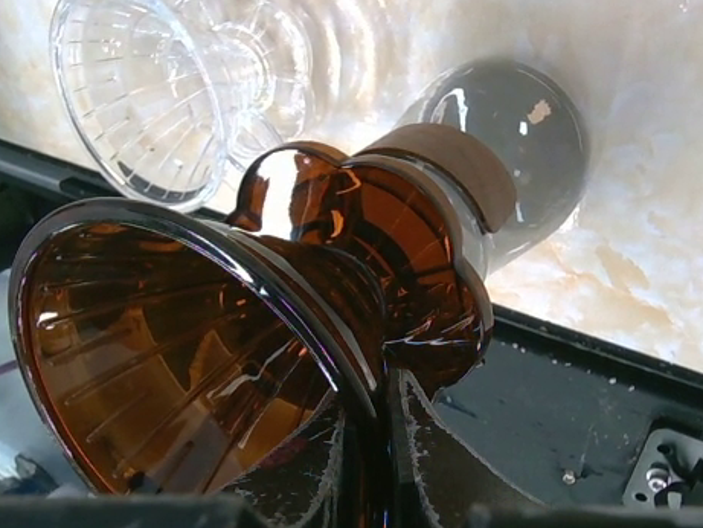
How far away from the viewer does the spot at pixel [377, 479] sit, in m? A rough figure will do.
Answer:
0.11 metres
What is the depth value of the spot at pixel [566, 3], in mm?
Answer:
244 millimetres
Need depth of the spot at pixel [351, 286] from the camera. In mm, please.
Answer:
149 millimetres
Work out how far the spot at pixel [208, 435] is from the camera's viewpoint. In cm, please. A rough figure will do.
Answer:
18 centimetres
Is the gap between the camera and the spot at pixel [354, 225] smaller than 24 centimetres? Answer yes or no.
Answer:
yes
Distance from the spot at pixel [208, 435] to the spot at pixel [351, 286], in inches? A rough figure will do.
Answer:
3 inches
